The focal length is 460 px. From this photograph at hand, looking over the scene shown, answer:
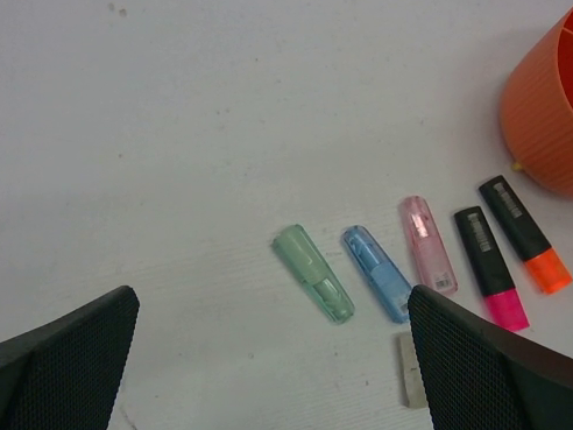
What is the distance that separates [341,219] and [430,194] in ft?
0.267

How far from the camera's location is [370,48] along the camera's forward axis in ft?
1.376

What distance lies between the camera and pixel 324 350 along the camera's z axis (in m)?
0.344

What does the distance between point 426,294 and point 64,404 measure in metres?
0.099

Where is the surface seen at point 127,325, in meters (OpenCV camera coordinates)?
(-0.050, 0.035, 0.140)

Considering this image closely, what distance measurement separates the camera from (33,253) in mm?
344

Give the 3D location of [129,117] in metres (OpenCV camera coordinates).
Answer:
(-0.129, -0.080, 0.380)

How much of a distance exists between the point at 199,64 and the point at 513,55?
0.957 feet

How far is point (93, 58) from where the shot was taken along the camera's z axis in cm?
39.1

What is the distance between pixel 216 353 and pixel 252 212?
0.113m

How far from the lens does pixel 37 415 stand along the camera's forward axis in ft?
0.293

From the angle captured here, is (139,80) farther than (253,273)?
Yes

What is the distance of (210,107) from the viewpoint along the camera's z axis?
38.9cm

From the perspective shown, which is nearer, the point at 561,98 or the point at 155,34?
the point at 561,98

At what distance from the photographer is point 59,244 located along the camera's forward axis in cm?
34.8

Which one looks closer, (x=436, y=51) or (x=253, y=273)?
(x=253, y=273)

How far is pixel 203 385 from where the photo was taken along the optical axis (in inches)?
12.98
